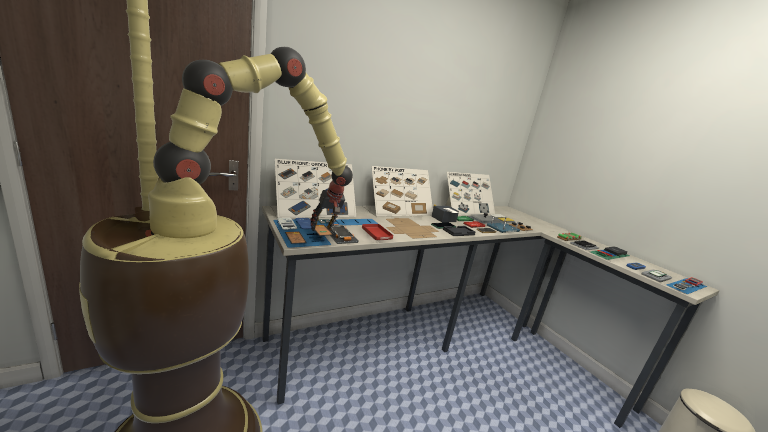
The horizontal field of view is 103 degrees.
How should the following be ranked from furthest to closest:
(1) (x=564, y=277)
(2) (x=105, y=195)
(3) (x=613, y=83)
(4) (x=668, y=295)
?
(1) (x=564, y=277) → (3) (x=613, y=83) → (4) (x=668, y=295) → (2) (x=105, y=195)

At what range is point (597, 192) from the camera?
2030 mm

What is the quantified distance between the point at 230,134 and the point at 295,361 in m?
1.277

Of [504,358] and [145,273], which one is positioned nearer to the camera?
[145,273]

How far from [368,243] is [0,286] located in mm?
1501

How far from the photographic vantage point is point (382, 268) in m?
2.196

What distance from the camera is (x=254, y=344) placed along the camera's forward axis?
5.990 feet

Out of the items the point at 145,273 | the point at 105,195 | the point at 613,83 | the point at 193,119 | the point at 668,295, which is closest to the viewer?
the point at 145,273

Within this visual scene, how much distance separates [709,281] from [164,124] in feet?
8.991

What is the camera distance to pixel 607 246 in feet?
6.450

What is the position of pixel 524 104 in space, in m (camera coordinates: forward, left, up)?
(2.310, -1.060, 0.841)

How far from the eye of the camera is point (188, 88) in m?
0.760

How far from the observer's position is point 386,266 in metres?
2.207

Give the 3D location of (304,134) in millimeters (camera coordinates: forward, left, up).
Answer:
(1611, 418, 429)

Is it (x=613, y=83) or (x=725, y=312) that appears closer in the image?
(x=725, y=312)

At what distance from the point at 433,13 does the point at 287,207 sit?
1.347 metres

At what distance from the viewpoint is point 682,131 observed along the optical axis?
166.6 centimetres

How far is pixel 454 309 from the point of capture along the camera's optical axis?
76.16 inches

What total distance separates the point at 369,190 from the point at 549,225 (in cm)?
135.5

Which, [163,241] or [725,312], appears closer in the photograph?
[163,241]

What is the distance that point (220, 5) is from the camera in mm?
1270

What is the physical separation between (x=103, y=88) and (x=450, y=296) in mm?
2527

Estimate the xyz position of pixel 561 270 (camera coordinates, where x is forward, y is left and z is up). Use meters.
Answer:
(2.243, -1.300, -0.399)
